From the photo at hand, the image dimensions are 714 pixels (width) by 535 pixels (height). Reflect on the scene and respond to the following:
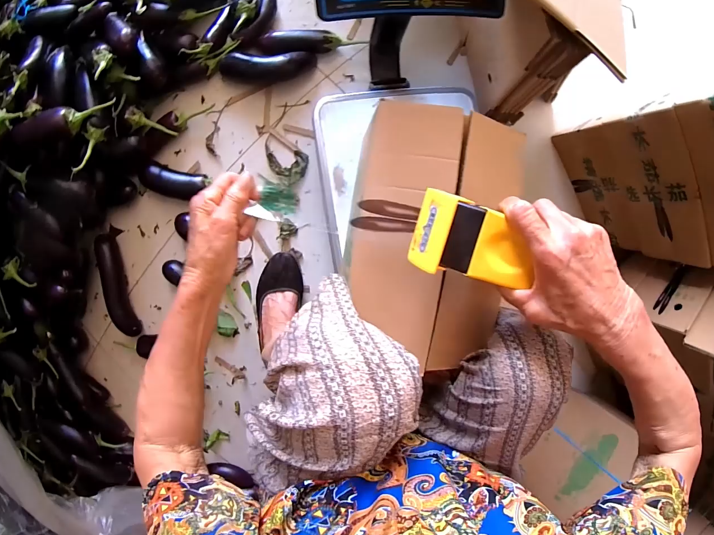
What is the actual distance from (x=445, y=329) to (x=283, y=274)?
1.183ft

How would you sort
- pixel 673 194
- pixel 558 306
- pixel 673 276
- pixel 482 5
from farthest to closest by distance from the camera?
pixel 673 276 > pixel 673 194 > pixel 482 5 > pixel 558 306

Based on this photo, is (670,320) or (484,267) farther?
(670,320)

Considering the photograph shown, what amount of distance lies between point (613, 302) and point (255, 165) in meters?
0.601

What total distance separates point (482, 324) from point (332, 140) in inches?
14.64

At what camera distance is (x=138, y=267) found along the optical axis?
63.6cm

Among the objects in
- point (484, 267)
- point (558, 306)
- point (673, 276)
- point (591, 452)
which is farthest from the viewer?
point (591, 452)

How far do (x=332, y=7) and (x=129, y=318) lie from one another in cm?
68.6

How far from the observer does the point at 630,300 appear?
0.704 feet

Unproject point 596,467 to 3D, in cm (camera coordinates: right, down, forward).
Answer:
(54.3, 47.3, 55.2)

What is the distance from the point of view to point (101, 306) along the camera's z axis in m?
0.639

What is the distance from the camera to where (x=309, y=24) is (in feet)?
1.918

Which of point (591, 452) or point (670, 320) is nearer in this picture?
point (670, 320)

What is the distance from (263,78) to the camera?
563 millimetres

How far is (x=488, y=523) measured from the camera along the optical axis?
0.223m

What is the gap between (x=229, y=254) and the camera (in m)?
0.341

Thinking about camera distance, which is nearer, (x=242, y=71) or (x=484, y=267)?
(x=484, y=267)

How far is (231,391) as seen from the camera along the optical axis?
69.9 cm

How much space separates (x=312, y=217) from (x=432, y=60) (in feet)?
1.375

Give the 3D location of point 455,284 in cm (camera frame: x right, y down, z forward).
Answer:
(10.3, 1.9, 35.1)

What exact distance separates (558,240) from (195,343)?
35.0 centimetres

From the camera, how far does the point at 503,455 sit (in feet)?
1.064

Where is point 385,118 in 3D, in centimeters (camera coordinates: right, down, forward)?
(2.9, -15.8, 34.2)
